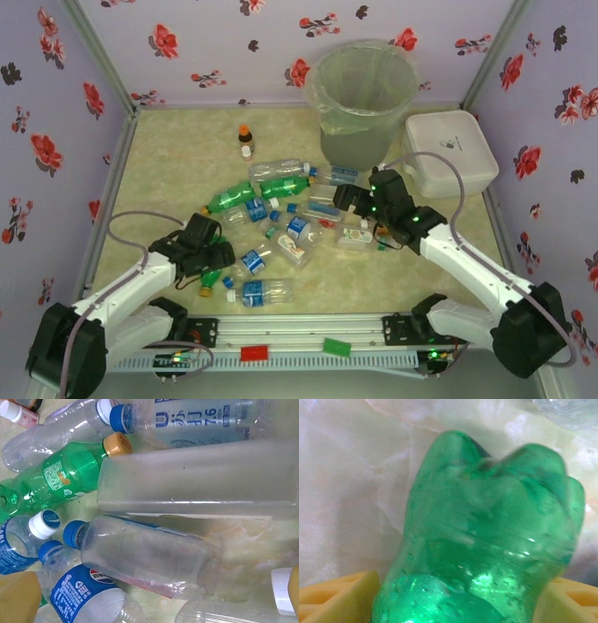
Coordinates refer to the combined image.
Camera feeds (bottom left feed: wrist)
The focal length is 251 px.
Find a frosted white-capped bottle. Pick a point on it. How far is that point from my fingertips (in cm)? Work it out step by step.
Where the fingertips would meet: pixel (163, 581), depth ≈ 9.3 cm
Frosted white-capped bottle: pixel (208, 479), depth ≈ 18.6 cm
Forward = object depth − fingertip depth = 18.6 − 9.3 = 9.3 cm
Right of the fingertips ≈ 3.5 cm
Down from the fingertips ≈ -3.9 cm
Straight-line distance = √(forward² + right² + down²) = √(9.3² + 3.5² + (-3.9)²) = 10.7 cm
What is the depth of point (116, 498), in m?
0.225
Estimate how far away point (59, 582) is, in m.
0.234
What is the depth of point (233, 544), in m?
0.221
